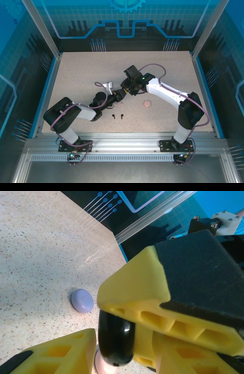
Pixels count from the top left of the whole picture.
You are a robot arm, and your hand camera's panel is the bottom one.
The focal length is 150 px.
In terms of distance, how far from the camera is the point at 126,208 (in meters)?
0.661

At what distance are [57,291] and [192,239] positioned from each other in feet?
0.792

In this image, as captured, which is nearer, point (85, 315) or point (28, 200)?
point (85, 315)

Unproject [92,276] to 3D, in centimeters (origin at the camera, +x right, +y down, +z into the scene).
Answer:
(-7.7, -1.6, 38.8)

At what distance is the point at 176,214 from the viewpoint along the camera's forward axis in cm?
70.2

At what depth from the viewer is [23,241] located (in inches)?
9.87

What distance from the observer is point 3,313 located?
0.567 feet

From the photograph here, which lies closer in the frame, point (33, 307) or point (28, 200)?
point (33, 307)

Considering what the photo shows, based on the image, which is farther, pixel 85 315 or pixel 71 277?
pixel 71 277

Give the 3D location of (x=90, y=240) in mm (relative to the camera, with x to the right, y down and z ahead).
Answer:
(-104, -140, 490)

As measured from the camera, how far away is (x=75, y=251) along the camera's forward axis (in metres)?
0.374

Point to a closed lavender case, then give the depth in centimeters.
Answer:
[81, 300], 27.3 centimeters

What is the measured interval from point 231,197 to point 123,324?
2.610 feet

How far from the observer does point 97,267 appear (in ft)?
1.430

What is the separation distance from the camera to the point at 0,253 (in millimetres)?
206

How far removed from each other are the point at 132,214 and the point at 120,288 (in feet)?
2.368

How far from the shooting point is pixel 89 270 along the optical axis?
0.389 meters

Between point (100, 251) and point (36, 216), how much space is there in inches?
9.09
